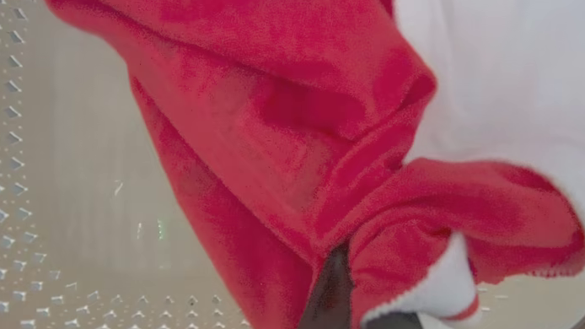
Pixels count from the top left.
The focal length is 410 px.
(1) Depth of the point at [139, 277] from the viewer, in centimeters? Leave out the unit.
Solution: 25.3
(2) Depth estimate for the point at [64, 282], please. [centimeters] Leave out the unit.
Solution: 22.6
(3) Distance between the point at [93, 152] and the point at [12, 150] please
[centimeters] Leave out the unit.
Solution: 3.7
